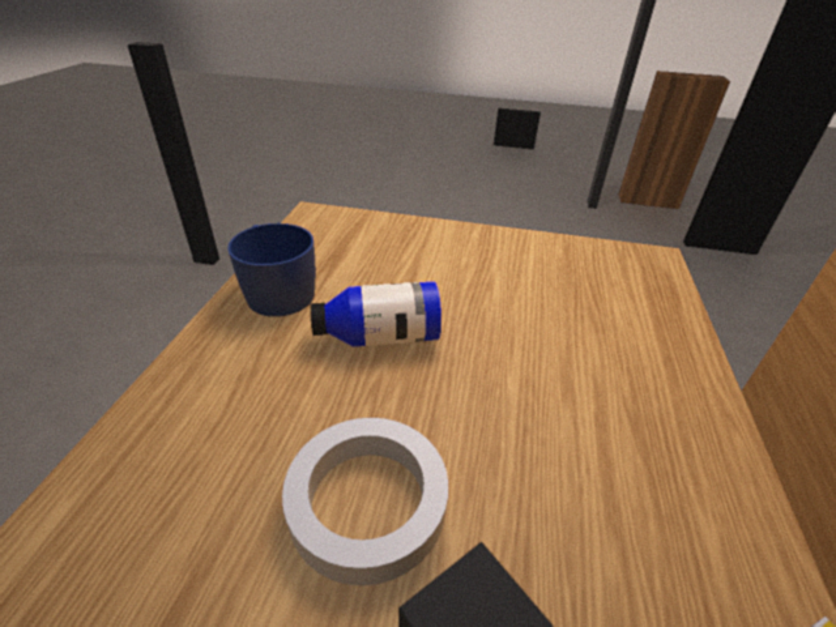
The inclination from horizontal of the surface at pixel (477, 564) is 0 degrees.
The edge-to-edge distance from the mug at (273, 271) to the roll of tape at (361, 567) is 16.6 centimetres.
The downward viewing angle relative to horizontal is 39 degrees.
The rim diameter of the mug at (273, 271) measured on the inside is 7.7 centimetres.
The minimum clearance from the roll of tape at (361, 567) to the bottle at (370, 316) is 8.8 centimetres.
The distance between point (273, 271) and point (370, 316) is 10.5 centimetres.
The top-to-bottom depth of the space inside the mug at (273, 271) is 6.3 centimetres.
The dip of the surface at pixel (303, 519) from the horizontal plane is 0 degrees.
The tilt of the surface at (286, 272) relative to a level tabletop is 88 degrees.
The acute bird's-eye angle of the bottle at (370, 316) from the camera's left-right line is 9 degrees.
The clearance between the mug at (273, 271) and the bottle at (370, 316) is 3.4 centimetres.
